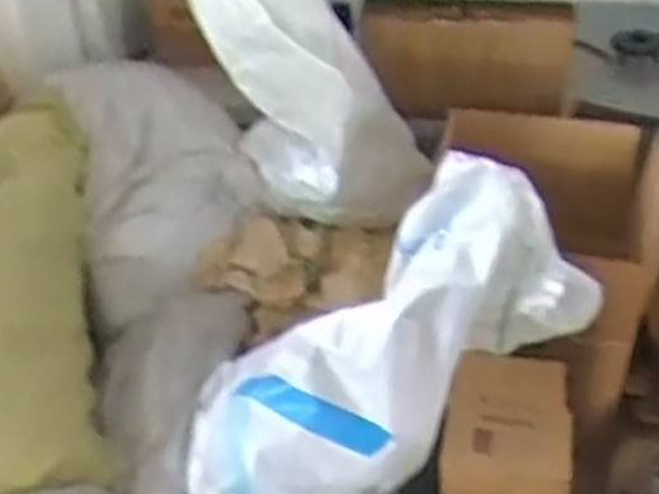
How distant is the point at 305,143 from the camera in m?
1.71

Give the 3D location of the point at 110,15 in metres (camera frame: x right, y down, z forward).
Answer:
(-0.497, -0.524, 2.169)

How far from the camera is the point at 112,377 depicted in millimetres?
1769

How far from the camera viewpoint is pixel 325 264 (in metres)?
1.89

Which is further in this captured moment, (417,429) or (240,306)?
(240,306)

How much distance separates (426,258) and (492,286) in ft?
0.39

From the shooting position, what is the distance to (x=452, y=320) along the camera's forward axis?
1275 millimetres

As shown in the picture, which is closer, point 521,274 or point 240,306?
point 521,274

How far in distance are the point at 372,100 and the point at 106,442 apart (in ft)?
2.48

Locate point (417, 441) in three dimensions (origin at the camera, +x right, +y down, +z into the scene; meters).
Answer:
(0.123, 0.273, 1.372)

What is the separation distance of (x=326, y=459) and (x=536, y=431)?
0.999 ft

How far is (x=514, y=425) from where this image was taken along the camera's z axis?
4.616 feet

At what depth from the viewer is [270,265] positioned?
1.82 m

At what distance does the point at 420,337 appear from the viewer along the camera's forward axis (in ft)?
4.24

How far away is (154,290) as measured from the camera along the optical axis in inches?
68.91

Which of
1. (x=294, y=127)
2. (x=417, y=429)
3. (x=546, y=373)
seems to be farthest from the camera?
(x=294, y=127)

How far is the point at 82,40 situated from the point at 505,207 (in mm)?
1220

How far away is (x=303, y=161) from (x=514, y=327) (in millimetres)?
537

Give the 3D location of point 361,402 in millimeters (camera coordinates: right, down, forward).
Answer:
(43, 214, 1340)

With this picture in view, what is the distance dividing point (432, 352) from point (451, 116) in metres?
0.61

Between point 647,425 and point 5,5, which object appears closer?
point 647,425

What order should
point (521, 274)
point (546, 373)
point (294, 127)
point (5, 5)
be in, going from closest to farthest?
point (521, 274) → point (546, 373) → point (294, 127) → point (5, 5)

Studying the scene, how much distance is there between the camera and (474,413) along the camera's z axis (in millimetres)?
1401
